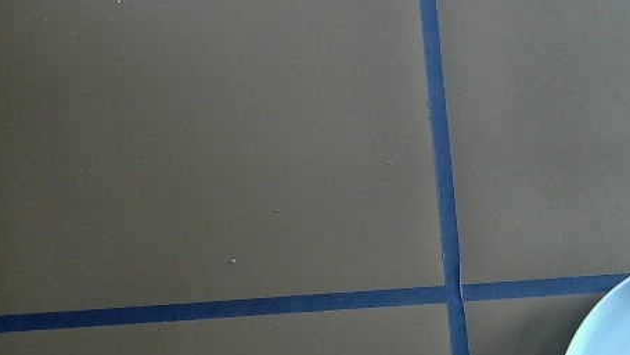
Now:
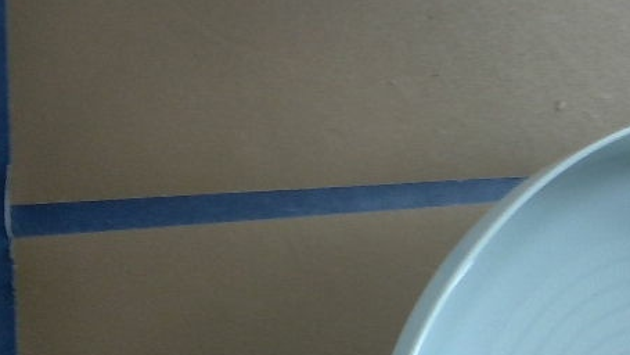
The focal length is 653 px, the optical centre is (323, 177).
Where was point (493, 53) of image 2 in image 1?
out of view
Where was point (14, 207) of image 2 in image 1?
[464, 285]
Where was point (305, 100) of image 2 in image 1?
[618, 220]
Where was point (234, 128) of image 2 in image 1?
[576, 239]
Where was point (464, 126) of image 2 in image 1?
out of view
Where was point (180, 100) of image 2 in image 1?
[543, 225]
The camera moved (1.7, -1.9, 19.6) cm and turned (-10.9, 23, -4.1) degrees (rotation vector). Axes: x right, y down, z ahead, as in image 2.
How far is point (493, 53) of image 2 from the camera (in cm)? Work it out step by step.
Same point in image 1: out of view, so can't triangulate
Depth ≈ 25.8 cm
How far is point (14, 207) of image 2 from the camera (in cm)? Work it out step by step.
Same point in image 1: (464, 285)
Lens distortion: small
With the camera's turn undone = (464, 285) rotated by (10.9, -23, 4.1) degrees = (194, 158)
Disparity in x = 194 − 14 = 180 px
Pixels from centre = 194 − 323 = -129 px
Depth = (focal length × move right − pixels from centre × move ahead) ÷ disparity = (653 × 1.7 − (-129) × 19.6) ÷ 180 = (1110.1 − (-2528.4)) ÷ 180 = 3638.5 ÷ 180 = 20.2 cm
